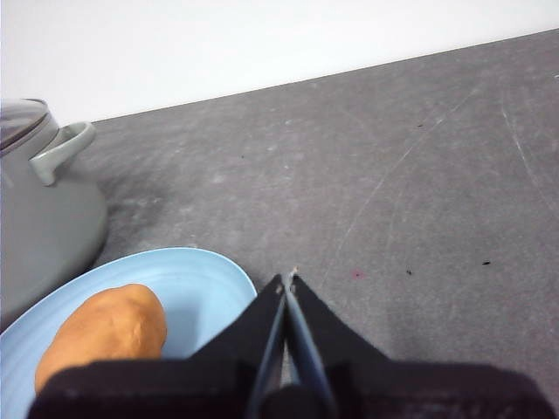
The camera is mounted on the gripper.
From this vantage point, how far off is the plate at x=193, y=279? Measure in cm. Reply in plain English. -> From the viewpoint of this photo, the plate at x=193, y=279 is 32.2 cm away.
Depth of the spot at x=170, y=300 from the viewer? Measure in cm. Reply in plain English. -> The depth of the spot at x=170, y=300 is 31.2 cm.
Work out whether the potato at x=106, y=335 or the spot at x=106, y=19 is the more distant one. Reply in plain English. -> As for the potato at x=106, y=335 and the spot at x=106, y=19, the farther away is the spot at x=106, y=19.
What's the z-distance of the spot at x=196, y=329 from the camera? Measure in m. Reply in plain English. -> Relative to the camera, the spot at x=196, y=329 sits at a depth of 0.282 m.
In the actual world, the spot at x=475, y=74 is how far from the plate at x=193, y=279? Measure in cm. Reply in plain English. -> As the crow flies, the spot at x=475, y=74 to the plate at x=193, y=279 is 48.5 cm.
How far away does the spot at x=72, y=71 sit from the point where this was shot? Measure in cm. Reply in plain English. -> The camera sees the spot at x=72, y=71 at a depth of 73.8 cm.
